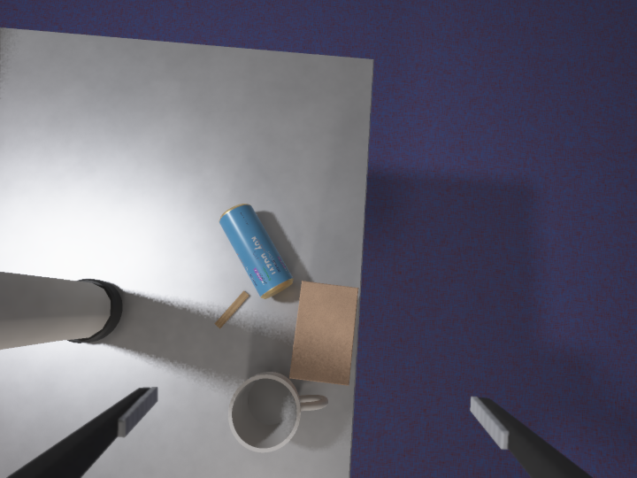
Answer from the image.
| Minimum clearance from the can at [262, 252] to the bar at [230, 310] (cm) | 2 cm |
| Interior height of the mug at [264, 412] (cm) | 7 cm |
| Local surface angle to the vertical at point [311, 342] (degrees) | 90 degrees |
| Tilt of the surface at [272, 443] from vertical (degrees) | 4 degrees |
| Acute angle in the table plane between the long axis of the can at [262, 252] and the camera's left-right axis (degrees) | 59 degrees |
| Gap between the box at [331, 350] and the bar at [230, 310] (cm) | 8 cm |
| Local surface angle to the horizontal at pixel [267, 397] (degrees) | 0 degrees |
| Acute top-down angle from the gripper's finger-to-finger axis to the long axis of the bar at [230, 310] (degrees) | 51 degrees |
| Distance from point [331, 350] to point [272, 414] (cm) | 20 cm |
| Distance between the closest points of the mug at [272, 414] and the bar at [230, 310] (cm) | 8 cm |
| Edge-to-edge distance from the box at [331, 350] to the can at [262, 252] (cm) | 2 cm |
